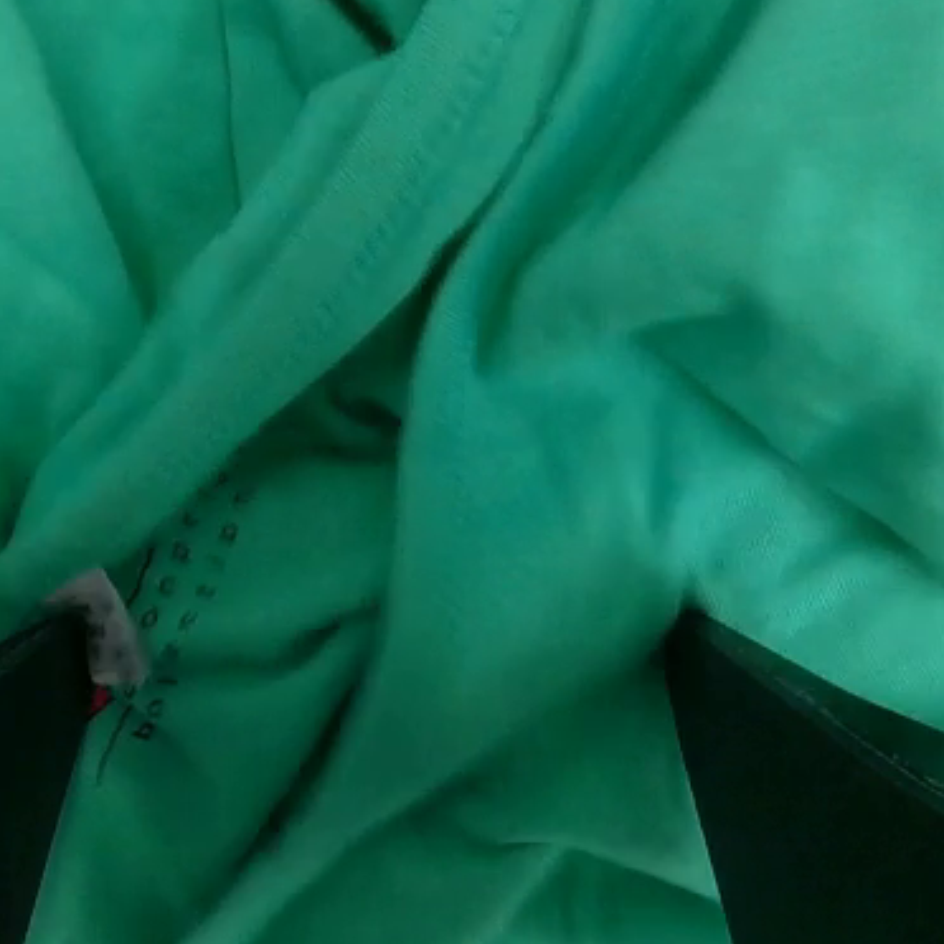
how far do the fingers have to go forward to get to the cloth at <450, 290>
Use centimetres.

about 1.0 centimetres

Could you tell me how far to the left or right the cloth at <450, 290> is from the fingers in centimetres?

right by 0.9 centimetres

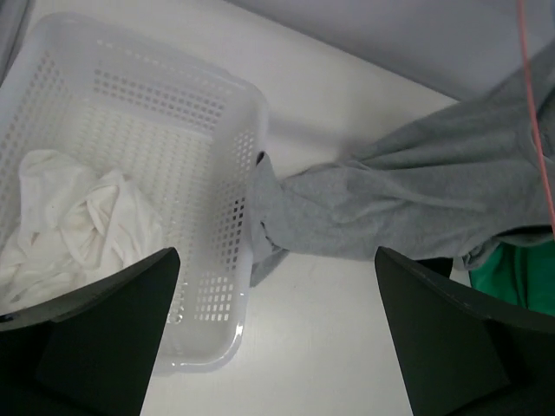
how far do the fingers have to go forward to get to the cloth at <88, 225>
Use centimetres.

about 13.4 centimetres

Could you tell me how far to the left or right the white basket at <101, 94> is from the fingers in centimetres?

left by 23.3 centimetres

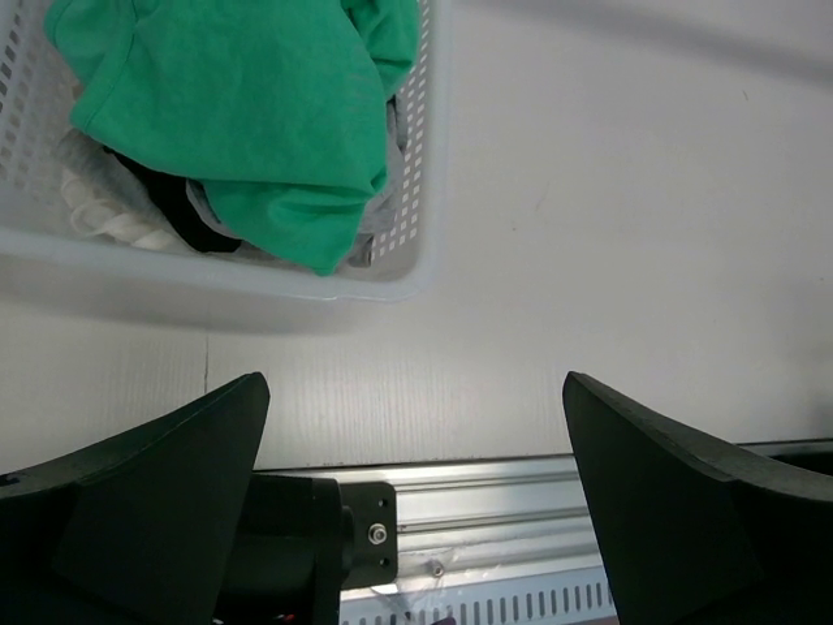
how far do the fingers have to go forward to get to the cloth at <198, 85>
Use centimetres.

about 15.7 centimetres

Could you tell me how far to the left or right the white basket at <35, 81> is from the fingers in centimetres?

left by 22.2 centimetres

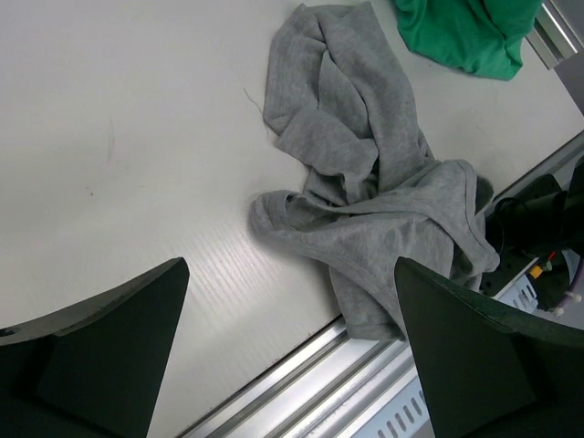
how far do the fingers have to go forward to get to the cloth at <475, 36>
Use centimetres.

about 38.0 centimetres

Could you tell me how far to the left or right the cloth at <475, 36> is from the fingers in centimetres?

right by 22.8 centimetres

